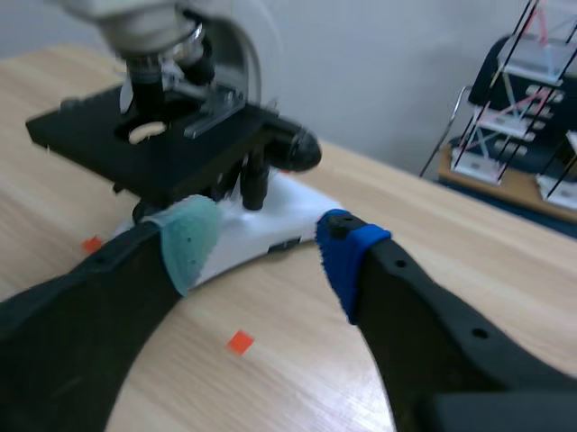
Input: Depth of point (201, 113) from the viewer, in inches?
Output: 11.3
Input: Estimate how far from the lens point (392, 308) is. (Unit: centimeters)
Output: 7.4
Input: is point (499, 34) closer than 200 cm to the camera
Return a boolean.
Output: true
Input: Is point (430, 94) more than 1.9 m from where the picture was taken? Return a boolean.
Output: false
